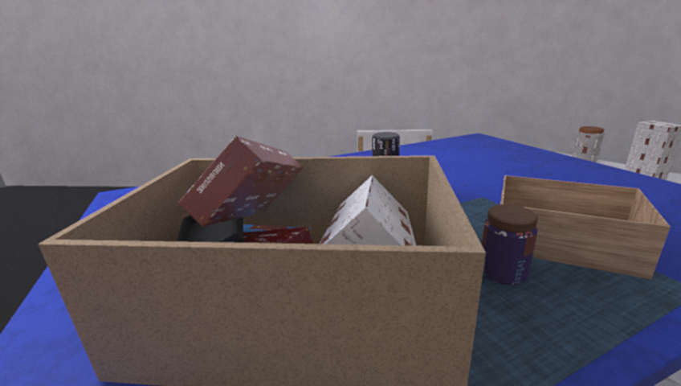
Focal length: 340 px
farther from camera (the box at (240, 182) vs the jar at (509, 244)) = jar
the bin at (591, 232) depth estimate (cm) = 49.0
depth of point (616, 193) (cm) = 57.9
Euclidean the jar at (509, 244)–the box at (240, 182) (cm) = 35.3
distance camera to point (386, 325) (cm) = 29.3
point (217, 303) distance from viewpoint (cm) = 30.4
range to point (456, 369) (cm) = 30.4
